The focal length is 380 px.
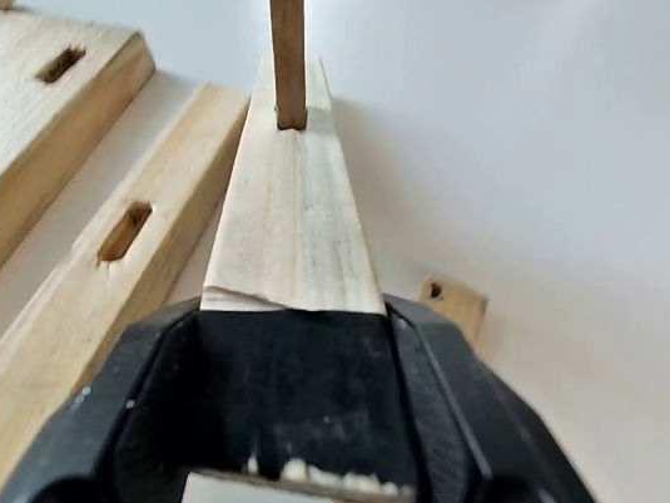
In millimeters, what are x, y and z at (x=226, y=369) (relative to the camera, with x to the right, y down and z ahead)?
(-21, 23, 70)

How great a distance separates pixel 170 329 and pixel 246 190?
0.172ft

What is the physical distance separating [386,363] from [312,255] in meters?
0.03

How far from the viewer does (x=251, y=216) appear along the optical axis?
0.10 metres

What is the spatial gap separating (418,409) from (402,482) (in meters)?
0.01

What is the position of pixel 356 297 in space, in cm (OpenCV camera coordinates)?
(0.5, 1.0, 8.4)

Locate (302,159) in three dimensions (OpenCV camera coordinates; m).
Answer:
(-0.011, -0.029, 0.125)

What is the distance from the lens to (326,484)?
59 millimetres

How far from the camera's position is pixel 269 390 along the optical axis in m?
0.07

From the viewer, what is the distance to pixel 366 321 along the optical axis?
0.08 m

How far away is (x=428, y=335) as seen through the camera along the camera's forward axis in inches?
2.73

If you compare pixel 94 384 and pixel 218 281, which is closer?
pixel 94 384

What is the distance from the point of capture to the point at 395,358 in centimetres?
7.6

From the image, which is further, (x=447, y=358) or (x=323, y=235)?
(x=323, y=235)

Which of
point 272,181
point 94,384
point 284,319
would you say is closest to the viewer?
point 94,384

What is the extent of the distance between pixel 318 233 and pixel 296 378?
0.04 meters

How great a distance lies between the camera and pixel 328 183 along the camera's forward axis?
0.12 meters

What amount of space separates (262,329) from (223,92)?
154 mm

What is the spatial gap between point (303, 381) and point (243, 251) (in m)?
0.04

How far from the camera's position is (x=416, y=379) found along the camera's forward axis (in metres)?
0.07

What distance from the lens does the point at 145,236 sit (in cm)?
13.6

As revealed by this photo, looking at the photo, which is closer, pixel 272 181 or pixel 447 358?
pixel 447 358

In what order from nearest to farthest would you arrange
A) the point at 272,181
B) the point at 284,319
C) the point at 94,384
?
the point at 94,384
the point at 284,319
the point at 272,181
